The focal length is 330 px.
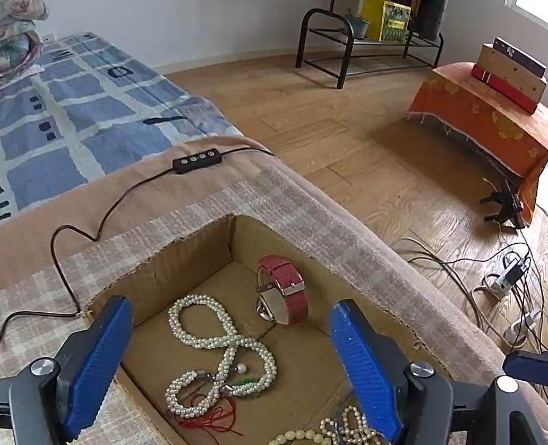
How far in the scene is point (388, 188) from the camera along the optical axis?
104.7 centimetres

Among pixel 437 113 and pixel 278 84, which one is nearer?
pixel 437 113

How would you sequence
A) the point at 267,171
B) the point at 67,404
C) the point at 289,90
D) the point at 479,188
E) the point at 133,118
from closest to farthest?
the point at 67,404, the point at 267,171, the point at 133,118, the point at 479,188, the point at 289,90

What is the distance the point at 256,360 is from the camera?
259 mm

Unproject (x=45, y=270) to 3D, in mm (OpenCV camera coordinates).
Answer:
(-234, 52, 278)

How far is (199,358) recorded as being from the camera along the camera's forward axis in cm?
25.0

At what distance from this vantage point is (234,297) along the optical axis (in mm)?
299

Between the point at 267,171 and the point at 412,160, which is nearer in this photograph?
the point at 267,171

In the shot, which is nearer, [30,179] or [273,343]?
[273,343]

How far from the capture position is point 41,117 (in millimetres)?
513

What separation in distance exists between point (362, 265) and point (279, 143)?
858mm

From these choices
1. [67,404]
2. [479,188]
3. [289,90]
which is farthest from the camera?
[289,90]

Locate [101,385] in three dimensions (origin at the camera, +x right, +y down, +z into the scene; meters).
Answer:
(-0.047, 0.047, 0.075)

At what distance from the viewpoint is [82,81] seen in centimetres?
65.1

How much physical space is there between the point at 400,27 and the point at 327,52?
558 millimetres

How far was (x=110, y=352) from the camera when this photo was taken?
0.282ft

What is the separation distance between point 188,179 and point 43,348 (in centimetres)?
26.7

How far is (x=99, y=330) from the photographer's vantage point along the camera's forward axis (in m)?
0.086

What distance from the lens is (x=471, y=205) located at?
1079 mm

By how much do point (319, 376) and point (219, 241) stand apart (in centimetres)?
15.2

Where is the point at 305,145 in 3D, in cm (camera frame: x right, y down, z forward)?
(11.7, -27.5, 115.1)

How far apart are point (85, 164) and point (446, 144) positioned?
1.505 metres

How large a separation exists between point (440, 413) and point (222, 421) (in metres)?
0.206
